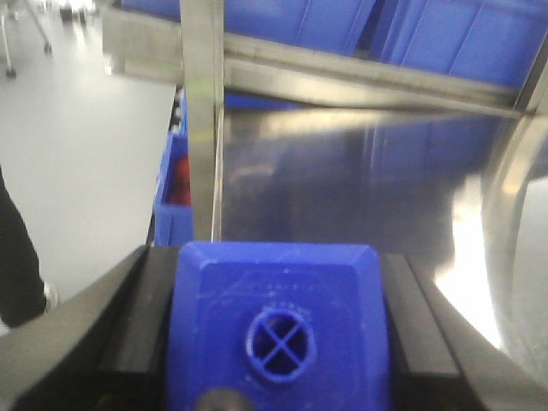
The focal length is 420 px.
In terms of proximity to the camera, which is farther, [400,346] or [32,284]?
[32,284]

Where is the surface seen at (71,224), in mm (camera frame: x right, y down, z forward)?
(-669, 136, 1494)

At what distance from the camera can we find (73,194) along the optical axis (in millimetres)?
1632

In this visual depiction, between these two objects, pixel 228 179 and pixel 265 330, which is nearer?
pixel 265 330

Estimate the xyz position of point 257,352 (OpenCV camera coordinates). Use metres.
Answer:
(-0.001, 0.030, 0.077)

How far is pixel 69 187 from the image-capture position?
166.6 centimetres

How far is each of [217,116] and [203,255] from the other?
623 millimetres

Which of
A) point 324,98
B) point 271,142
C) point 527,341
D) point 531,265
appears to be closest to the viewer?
point 527,341

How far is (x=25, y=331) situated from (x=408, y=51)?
813 millimetres

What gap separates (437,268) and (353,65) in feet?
1.432

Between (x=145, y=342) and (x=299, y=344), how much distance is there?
1.15 inches

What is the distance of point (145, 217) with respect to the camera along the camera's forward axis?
1548mm

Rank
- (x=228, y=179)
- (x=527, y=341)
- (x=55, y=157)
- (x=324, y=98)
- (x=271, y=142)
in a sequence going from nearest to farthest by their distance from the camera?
(x=527, y=341) → (x=228, y=179) → (x=271, y=142) → (x=324, y=98) → (x=55, y=157)

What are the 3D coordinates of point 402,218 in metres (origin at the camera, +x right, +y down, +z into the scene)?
(0.162, 0.038, 0.496)

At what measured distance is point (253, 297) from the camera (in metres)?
0.081

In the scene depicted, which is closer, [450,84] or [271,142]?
[271,142]

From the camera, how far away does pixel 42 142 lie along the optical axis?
1921 mm

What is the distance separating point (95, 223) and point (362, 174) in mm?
1193

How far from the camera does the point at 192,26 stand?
2.039 ft

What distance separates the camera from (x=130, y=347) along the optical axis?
8.0 centimetres

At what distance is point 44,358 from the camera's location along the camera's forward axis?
0.064m

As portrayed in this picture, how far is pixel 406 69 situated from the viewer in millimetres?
767

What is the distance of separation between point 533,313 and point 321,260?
40.2 cm
